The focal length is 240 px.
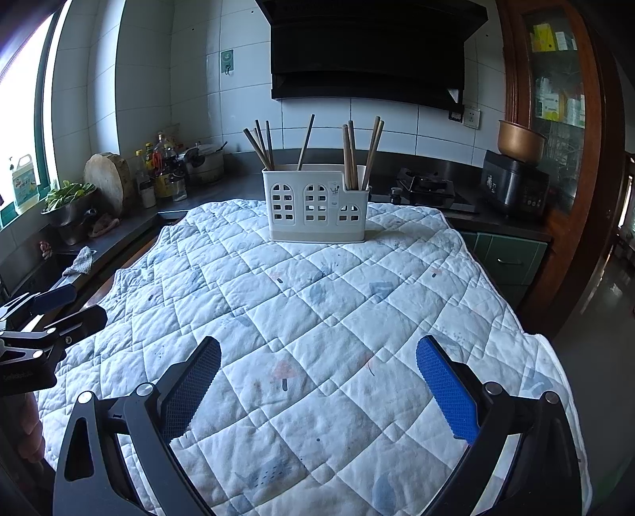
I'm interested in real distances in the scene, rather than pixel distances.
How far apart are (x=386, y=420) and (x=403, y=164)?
1138 millimetres

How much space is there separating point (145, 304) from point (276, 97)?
1.017 metres

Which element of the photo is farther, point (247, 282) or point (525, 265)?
point (525, 265)

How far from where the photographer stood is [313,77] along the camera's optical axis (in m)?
0.838

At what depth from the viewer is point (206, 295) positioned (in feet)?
1.125

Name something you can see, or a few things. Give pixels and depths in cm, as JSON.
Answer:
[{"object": "pot", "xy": [203, 159], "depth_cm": 92.5}, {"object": "white utensil holder", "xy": [316, 206], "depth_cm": 43.3}, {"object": "cooker", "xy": [514, 183], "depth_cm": 63.6}, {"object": "gas hob", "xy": [427, 187], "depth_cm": 84.2}, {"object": "quilted cloth", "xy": [318, 318], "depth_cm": 30.8}]

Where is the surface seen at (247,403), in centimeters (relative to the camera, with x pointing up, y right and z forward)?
(-13.0, -6.7, 20.7)

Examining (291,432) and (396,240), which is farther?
(396,240)

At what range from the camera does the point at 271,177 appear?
0.409 m

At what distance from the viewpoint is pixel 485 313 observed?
0.294m

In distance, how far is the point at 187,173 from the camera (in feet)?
3.084

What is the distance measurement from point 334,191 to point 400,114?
87.3 centimetres

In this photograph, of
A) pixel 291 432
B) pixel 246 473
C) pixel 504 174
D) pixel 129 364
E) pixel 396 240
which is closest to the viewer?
pixel 246 473

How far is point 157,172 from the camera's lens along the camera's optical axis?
2.650 feet

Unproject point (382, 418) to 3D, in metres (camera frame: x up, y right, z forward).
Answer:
(-0.139, 0.062, 0.193)

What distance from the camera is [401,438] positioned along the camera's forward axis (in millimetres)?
174

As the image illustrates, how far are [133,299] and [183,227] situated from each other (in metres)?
0.257

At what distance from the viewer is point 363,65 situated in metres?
0.755
